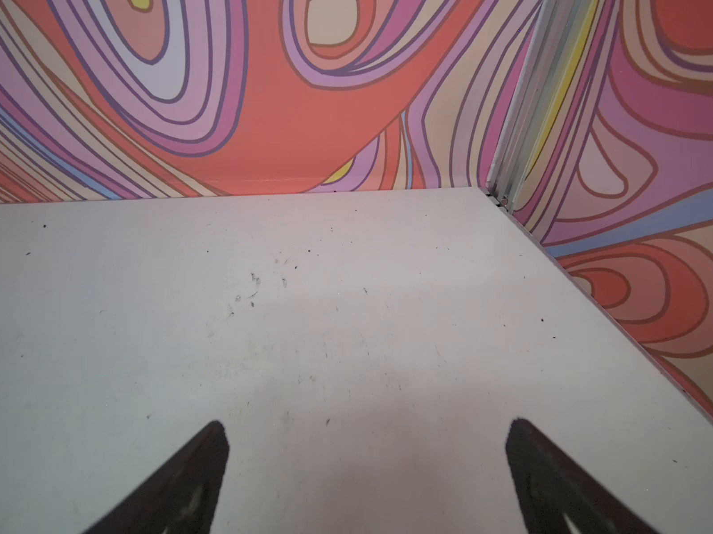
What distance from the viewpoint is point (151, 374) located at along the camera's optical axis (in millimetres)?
206

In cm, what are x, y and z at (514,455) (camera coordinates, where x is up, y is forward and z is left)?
(-5.4, 9.0, -4.8)

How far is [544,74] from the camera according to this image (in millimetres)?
371

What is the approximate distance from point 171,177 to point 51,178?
14.0cm

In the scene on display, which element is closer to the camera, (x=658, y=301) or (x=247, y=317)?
(x=247, y=317)

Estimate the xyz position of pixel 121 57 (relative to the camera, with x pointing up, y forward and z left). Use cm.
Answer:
(21.5, 33.3, 25.6)

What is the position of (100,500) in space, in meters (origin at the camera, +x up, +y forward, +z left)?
(-0.110, 0.155, 0.128)

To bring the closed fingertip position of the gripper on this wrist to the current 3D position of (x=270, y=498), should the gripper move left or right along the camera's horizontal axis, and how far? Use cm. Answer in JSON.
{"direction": "left", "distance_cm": 4.5}

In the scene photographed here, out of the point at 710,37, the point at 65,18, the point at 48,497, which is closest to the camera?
the point at 48,497

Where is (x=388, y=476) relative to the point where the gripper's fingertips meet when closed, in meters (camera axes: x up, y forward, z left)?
(-0.057, 0.069, -0.016)

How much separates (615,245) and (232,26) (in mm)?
468

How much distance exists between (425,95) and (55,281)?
1.418 feet

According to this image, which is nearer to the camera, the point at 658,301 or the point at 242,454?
the point at 242,454

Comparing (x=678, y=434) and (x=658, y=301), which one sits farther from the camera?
(x=658, y=301)

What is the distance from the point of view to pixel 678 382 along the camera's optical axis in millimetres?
261

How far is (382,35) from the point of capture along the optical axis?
345mm

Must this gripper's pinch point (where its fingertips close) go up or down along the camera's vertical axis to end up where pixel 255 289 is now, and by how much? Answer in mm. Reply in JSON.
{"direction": "up", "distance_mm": 31}

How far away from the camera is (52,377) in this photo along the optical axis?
0.203 metres

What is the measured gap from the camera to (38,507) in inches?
5.98

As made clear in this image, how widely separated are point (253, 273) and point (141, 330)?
3.64 inches

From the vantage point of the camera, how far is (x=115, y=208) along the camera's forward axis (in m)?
0.360

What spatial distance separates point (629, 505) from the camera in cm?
15.5

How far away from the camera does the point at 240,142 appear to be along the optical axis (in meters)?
0.393

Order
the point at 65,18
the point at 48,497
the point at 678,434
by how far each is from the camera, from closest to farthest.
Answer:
the point at 48,497 < the point at 678,434 < the point at 65,18

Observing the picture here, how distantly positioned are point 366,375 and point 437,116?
342mm

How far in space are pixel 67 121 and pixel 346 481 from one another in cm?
46.9

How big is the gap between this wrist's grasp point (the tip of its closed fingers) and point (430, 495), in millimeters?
96
